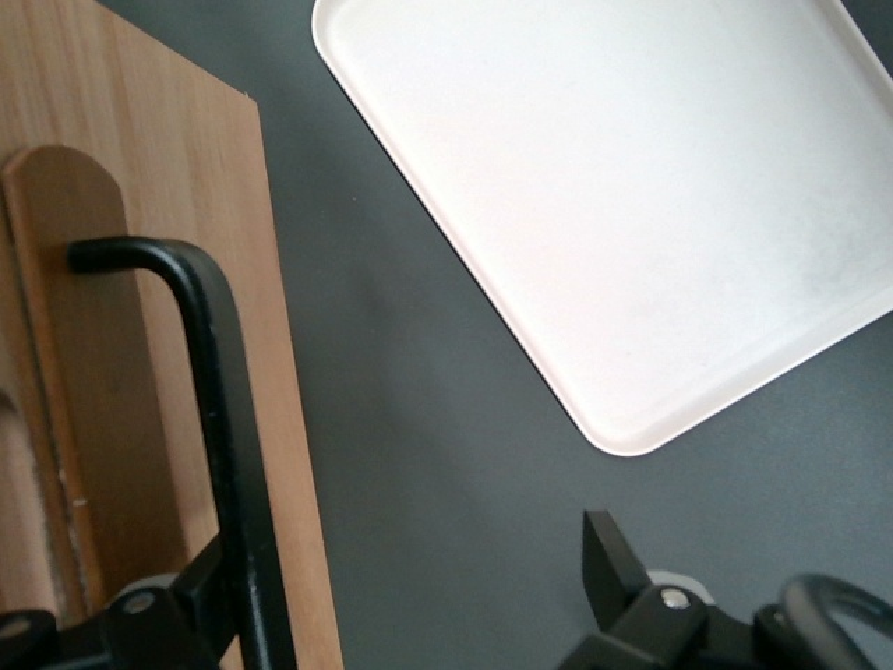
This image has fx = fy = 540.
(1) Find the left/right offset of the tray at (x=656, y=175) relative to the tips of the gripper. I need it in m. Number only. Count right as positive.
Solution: 0.141
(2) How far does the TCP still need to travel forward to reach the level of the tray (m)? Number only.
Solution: 0.212
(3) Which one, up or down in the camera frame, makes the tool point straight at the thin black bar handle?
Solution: up
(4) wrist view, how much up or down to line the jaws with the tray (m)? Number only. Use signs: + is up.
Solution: 0.132
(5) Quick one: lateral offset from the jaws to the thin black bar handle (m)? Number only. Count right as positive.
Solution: -0.044
